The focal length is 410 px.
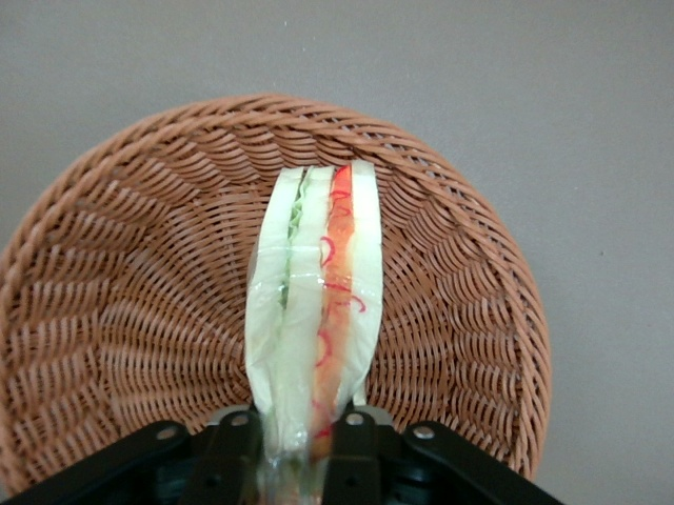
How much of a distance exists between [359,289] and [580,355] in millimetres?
194

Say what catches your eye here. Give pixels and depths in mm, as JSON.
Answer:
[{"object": "sandwich", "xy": [316, 284], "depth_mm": 151}]

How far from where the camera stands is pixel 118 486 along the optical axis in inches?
3.65

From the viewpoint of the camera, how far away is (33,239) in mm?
201

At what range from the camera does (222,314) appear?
249 millimetres

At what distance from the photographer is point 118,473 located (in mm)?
94

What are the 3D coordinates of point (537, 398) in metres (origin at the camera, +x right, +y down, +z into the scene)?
(0.099, 0.071, 0.204)

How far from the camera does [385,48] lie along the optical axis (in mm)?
248

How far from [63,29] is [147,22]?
5.1 centimetres

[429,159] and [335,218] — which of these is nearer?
[335,218]

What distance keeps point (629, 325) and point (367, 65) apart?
0.235 meters

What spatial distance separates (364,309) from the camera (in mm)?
146

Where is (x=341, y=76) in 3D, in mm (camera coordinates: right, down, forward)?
(1, -111, 249)

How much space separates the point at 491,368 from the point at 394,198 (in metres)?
0.108

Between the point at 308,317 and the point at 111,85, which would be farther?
the point at 111,85

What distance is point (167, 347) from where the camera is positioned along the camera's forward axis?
249 millimetres

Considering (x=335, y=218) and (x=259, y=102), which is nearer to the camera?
(x=335, y=218)

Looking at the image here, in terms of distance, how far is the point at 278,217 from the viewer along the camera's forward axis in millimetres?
171
